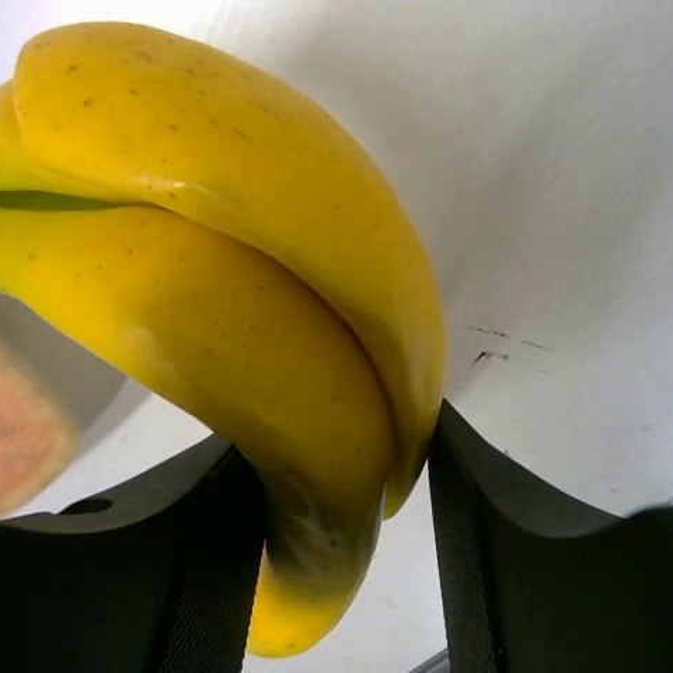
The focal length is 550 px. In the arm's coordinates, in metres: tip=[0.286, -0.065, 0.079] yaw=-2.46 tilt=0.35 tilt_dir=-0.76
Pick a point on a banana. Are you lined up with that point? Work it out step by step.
Banana: pixel (265, 293)
Spot straight below the gripper: (352, 405)
Offset right in the picture ~ -0.008 m
Offset up in the picture ~ 0.057 m
Picture right, in the arm's axes = (cos(yaw), sin(yaw)) = (cos(-2.46), sin(-2.46)) = (-0.777, -0.630)
Picture up, in the arm's axes = (-sin(yaw), cos(yaw)) = (0.630, -0.777)
Move = offset right * picture right + offset up * picture up = -0.008 * (-0.777, -0.630) + 0.057 * (0.630, -0.777) = (0.042, -0.039) m
Goal = tip + move = (0.286, -0.065) + (0.042, -0.039) = (0.328, -0.104) m
Length of the move = sqrt(0.042**2 + (-0.039)**2) = 0.057 m
Lined up (within 0.02 m)? 0.057 >= 0.02, so no
